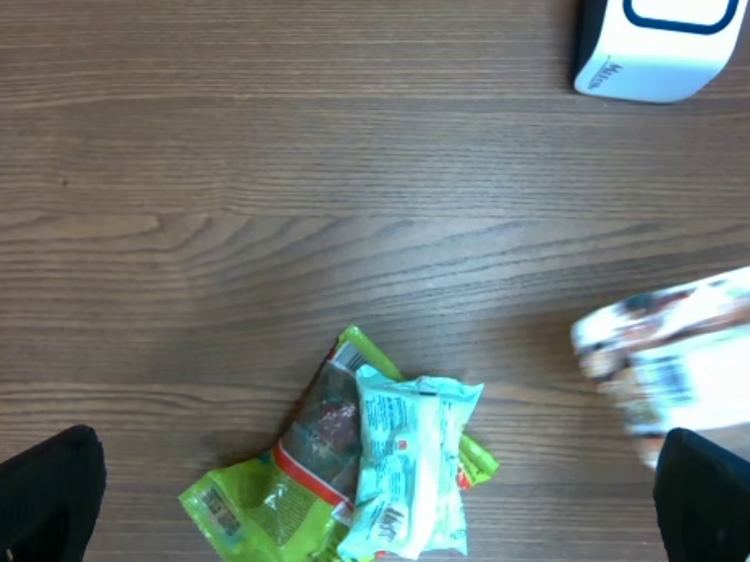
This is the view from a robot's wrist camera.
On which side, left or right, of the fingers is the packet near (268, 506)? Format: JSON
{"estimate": "left"}
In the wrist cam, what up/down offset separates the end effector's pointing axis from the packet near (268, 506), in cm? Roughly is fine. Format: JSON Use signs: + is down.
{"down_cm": 21}
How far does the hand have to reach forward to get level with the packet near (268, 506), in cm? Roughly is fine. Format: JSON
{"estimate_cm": 16}
